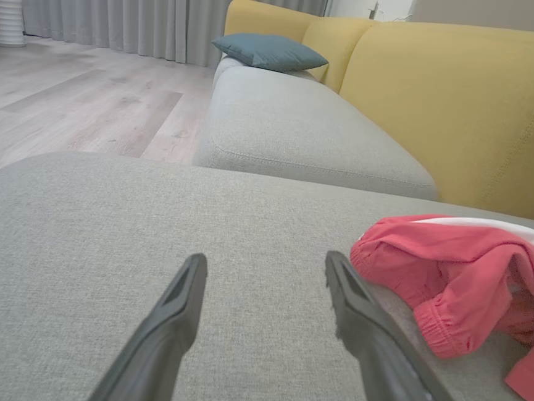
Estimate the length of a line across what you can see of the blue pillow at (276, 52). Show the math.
Physical span: about 65.1 cm
Opposite edges: (213, 40), (327, 63)
Span in the image = sqrt((327 - 213)^2 + (63 - 40)^2) = 116 px
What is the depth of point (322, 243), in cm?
30.8
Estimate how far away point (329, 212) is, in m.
0.37
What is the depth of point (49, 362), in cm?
17.3
